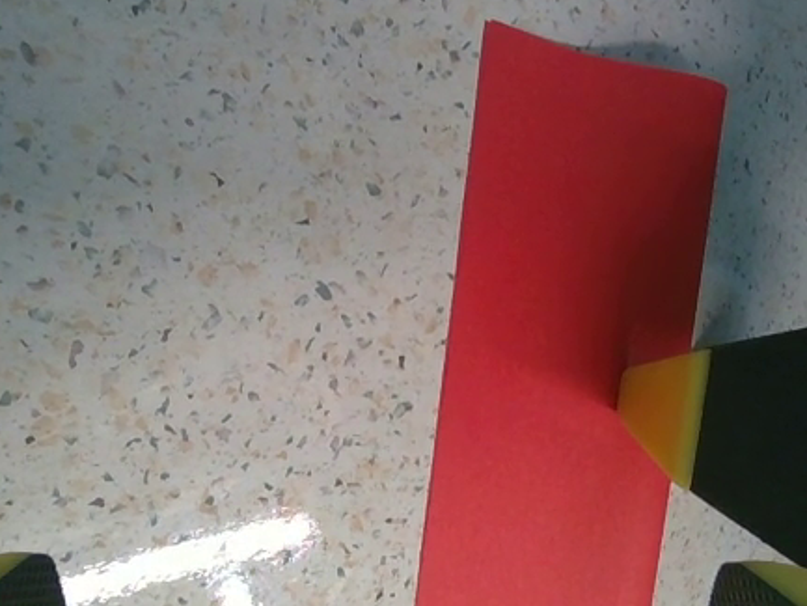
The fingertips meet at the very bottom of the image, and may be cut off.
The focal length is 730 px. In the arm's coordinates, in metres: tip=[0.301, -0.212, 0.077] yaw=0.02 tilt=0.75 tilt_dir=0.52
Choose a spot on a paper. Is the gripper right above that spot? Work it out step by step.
Paper: pixel (552, 439)
Where the gripper would land: (172, 459)
Error right in the image ≈ 0.116 m
Error up in the image ≈ -0.017 m, after correcting for the viewing angle (in raw pixels, the point is above the landing spot)
Image right, in the arm's axes = (cos(yaw), sin(yaw)) = (cos(0.02), sin(0.02)) = (1.000, 0.020)
Image up, in the arm's axes = (-sin(yaw), cos(yaw)) = (-0.020, 1.000)
Move = error right * image right + error up * image up = 0.116 * (1.000, 0.020) + (-0.017) * (-0.020, 1.000) = (0.116, -0.015) m
New position = tip + move = (0.301, -0.212) + (0.116, -0.015) = (0.417, -0.227) m
Distance to move = sqrt(0.116^2 + (-0.015)^2) = 0.117 m
Lined up (within 0.02 m)? 0.117 >= 0.02, so no
